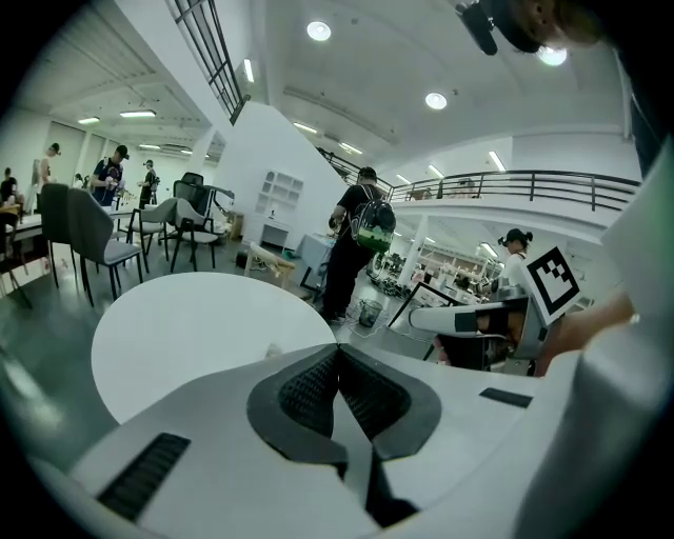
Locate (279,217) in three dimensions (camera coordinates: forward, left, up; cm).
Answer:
(394.5, 145.5, 125.7)

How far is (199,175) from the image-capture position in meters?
1.721

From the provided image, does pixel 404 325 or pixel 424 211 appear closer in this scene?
pixel 404 325

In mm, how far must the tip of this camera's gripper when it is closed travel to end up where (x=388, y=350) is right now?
1782

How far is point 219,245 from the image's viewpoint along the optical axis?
278.7 centimetres

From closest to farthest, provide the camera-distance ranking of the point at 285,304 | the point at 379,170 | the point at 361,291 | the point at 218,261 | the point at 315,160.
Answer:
the point at 285,304 < the point at 218,261 < the point at 361,291 < the point at 315,160 < the point at 379,170

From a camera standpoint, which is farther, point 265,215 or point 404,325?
point 265,215

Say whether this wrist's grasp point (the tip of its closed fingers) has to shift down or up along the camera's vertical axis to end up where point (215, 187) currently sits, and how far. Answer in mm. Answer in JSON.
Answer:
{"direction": "up", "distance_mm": 1519}

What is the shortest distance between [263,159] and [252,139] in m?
0.672

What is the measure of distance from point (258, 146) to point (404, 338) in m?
5.139

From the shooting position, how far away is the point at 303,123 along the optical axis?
6494mm

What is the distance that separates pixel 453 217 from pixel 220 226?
5.319m

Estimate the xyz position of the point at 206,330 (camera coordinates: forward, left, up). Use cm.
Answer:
(26.1, 26.3, -13.3)

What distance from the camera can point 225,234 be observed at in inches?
117.11

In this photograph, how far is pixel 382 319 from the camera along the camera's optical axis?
2.281 metres

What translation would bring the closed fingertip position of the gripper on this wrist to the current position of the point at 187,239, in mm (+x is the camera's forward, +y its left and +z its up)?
(1216, 1574, 329)

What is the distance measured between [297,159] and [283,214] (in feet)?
4.975

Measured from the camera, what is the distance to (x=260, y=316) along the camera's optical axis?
1.249 ft

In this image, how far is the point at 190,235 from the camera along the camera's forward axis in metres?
1.409

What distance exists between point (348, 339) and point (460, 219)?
422.7 cm

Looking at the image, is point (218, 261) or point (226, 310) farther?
point (218, 261)

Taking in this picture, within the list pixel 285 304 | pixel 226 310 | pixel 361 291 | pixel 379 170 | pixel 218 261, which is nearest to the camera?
pixel 226 310

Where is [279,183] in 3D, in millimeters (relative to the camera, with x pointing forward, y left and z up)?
(3696, 1424, 2094)

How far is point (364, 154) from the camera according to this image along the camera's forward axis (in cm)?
770.8

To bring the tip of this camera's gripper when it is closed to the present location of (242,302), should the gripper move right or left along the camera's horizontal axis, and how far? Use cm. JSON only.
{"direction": "left", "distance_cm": 26.4}

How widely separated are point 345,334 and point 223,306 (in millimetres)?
1466

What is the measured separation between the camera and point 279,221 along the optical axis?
3.970 meters
